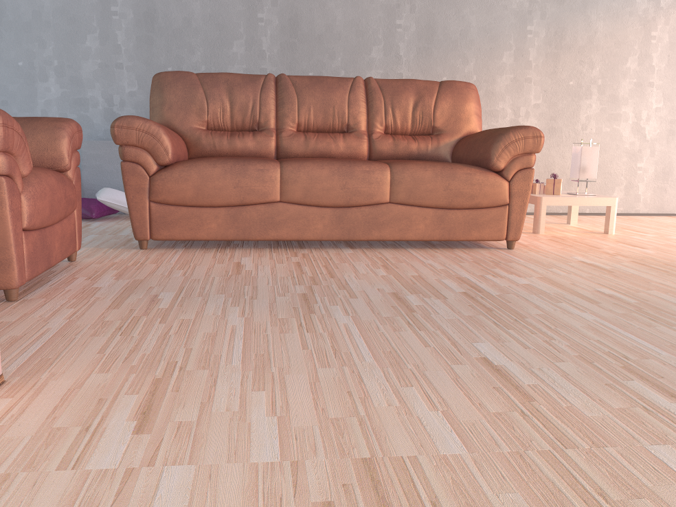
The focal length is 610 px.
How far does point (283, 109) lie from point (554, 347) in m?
2.47

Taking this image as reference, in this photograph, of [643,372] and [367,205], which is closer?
[643,372]

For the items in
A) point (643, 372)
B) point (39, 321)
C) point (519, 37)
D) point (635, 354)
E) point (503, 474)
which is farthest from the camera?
point (519, 37)

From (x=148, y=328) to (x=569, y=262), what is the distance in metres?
2.04

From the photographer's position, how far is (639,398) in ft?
4.36

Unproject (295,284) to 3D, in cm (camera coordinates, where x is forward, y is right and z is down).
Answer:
(235, -17, 12)

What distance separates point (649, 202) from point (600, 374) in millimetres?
4298

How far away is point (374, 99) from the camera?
376 centimetres

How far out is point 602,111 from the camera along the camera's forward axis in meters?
5.00

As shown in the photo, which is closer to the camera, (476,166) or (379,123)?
(476,166)

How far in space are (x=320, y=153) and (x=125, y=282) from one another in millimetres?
1632

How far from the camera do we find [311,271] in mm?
2603

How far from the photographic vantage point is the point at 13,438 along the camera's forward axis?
3.56 feet

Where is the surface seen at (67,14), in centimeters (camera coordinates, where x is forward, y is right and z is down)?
(436, -194, -172)

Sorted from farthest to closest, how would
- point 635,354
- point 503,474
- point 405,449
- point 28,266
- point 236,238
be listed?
point 236,238
point 28,266
point 635,354
point 405,449
point 503,474

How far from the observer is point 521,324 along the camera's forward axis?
1.87 metres

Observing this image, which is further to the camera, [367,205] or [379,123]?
[379,123]

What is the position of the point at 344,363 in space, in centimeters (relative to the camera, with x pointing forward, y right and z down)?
(150, 2, 27)

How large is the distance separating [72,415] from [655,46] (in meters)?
5.28

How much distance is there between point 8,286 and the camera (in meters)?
1.96

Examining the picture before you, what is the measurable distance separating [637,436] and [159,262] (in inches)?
83.0

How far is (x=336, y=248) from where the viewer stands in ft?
10.5

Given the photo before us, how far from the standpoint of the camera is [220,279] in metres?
2.41
